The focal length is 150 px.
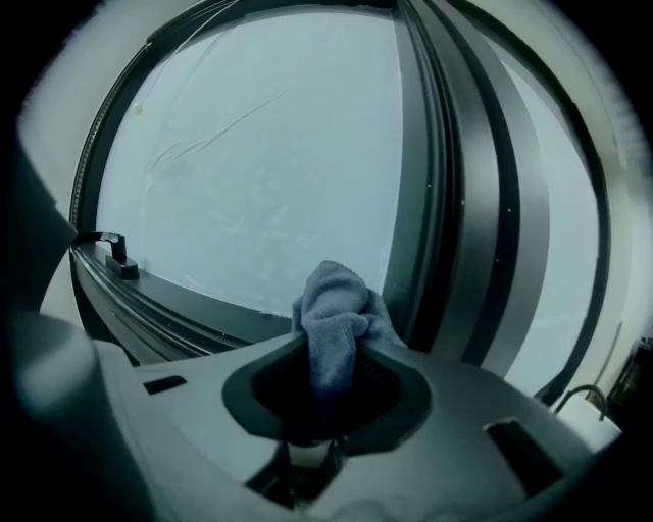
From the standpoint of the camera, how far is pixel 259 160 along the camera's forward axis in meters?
0.146

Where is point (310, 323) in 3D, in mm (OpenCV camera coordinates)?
(-11, 43, 96)

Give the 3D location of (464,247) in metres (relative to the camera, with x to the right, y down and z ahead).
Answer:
(0.084, -0.007, 0.076)

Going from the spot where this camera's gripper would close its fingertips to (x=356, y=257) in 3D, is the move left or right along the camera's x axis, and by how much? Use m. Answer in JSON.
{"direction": "right", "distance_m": 0.036}

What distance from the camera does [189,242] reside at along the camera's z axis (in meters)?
0.159

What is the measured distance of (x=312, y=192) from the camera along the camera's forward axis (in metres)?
0.149

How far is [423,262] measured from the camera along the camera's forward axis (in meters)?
0.098

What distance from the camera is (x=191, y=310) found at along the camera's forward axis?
128mm

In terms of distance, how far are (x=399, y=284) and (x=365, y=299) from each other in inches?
1.80

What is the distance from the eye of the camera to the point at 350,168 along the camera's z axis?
0.475 ft

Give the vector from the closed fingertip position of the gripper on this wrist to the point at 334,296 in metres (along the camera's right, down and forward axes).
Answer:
(0.012, -0.026, 0.002)

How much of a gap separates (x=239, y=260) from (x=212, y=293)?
6.1 cm

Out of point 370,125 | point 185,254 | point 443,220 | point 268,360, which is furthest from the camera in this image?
point 185,254

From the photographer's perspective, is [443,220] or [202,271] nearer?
[443,220]

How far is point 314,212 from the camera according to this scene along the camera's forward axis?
15.1 cm

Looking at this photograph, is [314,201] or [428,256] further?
[314,201]

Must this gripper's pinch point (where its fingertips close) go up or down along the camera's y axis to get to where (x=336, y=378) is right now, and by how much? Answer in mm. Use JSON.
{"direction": "down", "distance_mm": 21}

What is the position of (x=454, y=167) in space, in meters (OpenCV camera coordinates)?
(0.083, -0.060, 0.075)

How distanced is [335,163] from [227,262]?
162 mm

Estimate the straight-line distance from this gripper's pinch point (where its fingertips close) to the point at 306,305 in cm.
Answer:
2.1

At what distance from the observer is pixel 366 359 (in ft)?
0.254

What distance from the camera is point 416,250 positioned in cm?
10.5

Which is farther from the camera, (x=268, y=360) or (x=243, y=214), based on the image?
(x=243, y=214)

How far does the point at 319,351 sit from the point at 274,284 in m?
0.095

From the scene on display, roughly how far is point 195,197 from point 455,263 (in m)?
0.270

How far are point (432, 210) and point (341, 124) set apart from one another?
0.136 m

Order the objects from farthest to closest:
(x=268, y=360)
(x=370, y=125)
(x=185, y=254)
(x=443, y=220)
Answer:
(x=185, y=254)
(x=370, y=125)
(x=443, y=220)
(x=268, y=360)
